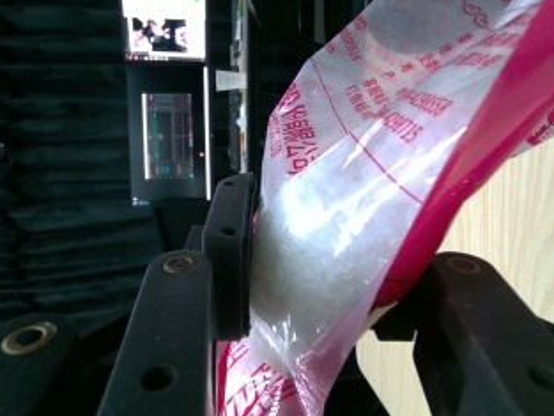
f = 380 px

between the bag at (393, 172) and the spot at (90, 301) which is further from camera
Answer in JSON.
{"estimate": "spot at (90, 301)"}
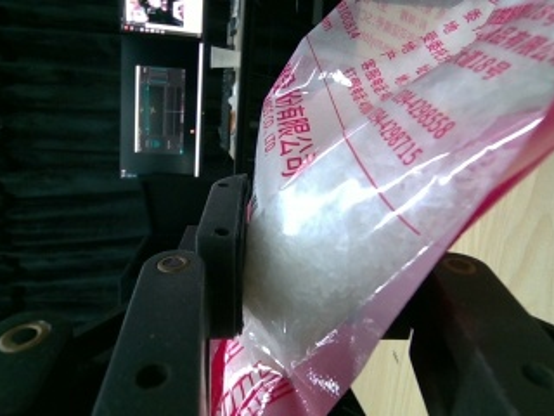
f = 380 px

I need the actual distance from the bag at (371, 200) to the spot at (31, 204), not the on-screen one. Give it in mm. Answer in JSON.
{"estimate_mm": 2492}
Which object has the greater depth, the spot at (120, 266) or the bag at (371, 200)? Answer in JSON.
{"estimate": "spot at (120, 266)"}
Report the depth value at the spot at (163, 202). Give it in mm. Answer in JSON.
{"estimate_mm": 1847}
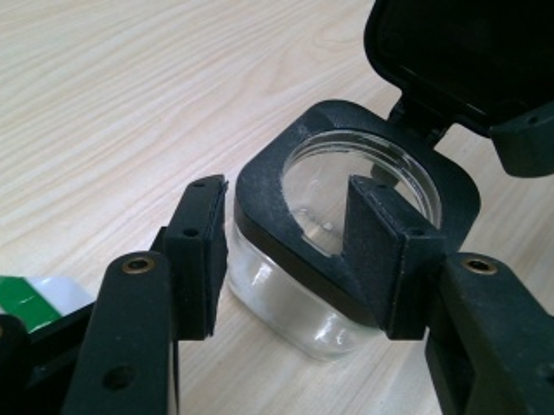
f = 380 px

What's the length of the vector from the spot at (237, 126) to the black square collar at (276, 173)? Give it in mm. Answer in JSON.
{"estimate_mm": 133}
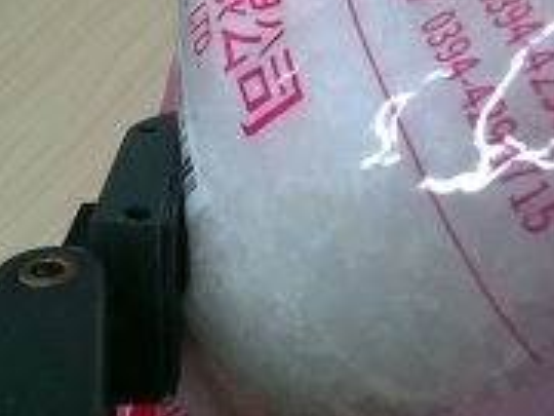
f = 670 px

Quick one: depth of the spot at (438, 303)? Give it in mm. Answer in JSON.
{"estimate_mm": 65}
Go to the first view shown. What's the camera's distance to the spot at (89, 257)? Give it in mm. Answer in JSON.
{"estimate_mm": 2201}
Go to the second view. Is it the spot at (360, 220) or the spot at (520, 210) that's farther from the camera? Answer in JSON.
{"estimate": "spot at (520, 210)"}
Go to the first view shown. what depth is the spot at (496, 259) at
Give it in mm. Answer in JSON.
{"estimate_mm": 311}
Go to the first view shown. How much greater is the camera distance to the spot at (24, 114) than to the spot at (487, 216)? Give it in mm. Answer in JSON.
{"estimate_mm": 1719}
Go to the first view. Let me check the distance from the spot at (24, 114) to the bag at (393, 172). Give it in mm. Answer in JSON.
{"estimate_mm": 2461}
